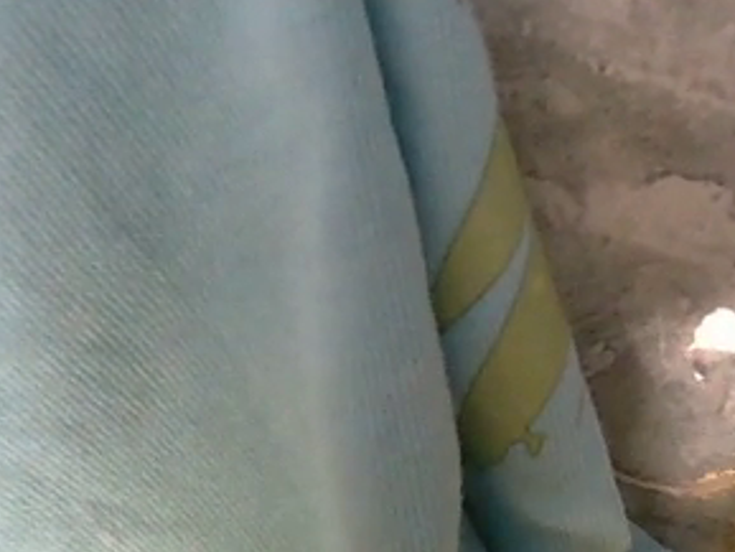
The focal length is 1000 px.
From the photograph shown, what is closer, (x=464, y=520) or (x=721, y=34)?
(x=721, y=34)

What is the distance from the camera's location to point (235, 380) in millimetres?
91

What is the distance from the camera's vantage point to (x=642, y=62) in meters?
0.07

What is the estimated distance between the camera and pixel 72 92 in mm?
82

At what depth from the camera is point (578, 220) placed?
77 mm

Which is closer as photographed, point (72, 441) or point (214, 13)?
point (214, 13)

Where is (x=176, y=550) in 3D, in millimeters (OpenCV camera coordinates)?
(-19, 28, 104)

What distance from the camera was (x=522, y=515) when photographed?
0.269 ft

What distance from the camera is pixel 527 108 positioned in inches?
2.90

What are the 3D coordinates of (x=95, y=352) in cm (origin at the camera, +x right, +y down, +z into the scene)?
(-2.4, 0.7, 9.4)

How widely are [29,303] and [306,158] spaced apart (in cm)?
3.4

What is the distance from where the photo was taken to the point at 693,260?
0.07 meters

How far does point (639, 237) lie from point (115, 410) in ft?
0.17

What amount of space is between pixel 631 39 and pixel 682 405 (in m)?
0.03

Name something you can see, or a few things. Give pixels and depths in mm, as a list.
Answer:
- t-shirt (26, 242): 91 mm

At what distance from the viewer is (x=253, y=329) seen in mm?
88
